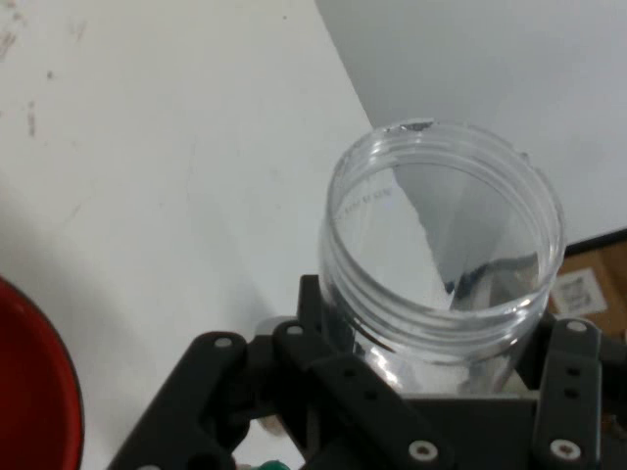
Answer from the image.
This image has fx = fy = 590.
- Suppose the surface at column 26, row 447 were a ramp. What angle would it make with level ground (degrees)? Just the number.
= 70
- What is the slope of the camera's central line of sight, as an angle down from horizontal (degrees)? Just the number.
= 34
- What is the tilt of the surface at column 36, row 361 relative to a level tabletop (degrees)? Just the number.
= 68
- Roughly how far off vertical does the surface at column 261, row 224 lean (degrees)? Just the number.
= 90
